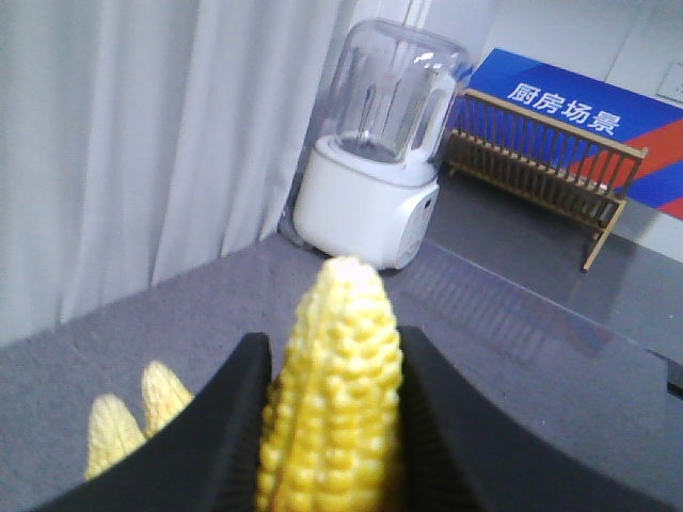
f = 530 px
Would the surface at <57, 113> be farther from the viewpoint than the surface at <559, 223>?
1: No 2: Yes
1

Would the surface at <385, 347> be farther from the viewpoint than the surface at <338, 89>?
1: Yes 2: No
2

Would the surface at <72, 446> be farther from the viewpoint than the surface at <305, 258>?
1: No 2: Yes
1

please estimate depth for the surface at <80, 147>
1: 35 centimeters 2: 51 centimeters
2

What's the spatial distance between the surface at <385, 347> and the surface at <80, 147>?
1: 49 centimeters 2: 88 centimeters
1

